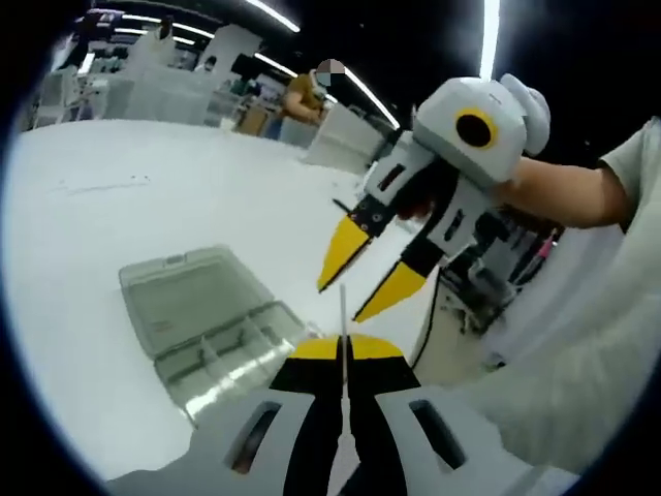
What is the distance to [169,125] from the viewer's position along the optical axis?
0.637m

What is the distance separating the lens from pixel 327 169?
48.99 inches

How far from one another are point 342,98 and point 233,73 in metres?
2.400

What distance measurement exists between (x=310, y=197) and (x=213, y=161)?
1.112 feet

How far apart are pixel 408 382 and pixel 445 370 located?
1.979 m

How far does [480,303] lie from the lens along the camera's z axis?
2.479 meters

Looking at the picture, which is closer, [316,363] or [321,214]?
[316,363]

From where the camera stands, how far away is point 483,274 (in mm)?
2338

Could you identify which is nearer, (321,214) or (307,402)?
(307,402)

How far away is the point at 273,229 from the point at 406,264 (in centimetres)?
35.8

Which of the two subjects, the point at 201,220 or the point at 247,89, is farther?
the point at 247,89

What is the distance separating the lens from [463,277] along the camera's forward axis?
2735 millimetres

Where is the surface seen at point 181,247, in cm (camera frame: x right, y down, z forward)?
(-23.7, 1.0, 26.5)

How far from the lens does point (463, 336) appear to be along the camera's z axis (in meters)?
2.066

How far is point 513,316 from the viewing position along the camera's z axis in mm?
2020

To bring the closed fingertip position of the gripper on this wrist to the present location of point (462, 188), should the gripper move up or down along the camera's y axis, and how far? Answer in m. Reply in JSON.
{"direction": "up", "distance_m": 0.086}

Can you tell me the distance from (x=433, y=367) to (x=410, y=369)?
1861 mm

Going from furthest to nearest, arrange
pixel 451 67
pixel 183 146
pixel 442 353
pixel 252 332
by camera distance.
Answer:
pixel 451 67 → pixel 442 353 → pixel 183 146 → pixel 252 332

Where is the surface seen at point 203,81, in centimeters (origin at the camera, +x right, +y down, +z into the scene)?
(-71.4, -83.6, 74.9)

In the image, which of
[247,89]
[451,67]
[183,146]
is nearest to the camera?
[183,146]

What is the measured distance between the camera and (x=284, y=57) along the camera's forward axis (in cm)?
307.1

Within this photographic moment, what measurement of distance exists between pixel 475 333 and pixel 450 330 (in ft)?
1.964

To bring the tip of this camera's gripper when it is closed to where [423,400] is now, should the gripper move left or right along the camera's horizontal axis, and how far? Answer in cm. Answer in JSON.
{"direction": "right", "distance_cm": 2.8}

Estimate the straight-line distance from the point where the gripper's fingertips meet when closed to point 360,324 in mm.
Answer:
233

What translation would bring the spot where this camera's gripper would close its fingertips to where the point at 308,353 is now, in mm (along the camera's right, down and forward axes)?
(-11, -1, -38)

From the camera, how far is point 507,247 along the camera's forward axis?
2.232 m

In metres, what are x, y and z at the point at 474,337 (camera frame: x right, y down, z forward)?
(1.679, 1.207, 2.167)
